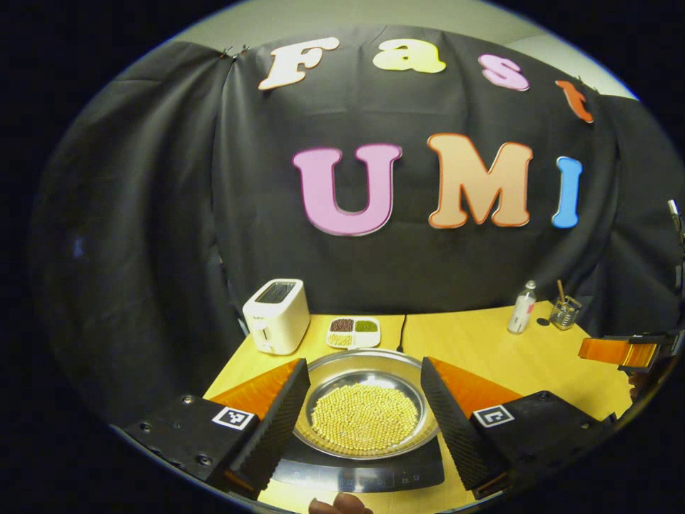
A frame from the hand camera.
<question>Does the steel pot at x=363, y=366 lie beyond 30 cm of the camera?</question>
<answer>yes</answer>
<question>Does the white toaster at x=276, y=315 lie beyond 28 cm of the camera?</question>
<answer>yes</answer>
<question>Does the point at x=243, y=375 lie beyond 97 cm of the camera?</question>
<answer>no</answer>
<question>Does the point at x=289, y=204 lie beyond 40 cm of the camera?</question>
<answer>yes</answer>
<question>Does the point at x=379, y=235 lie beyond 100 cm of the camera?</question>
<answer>no</answer>
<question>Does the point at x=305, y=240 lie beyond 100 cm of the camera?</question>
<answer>no</answer>
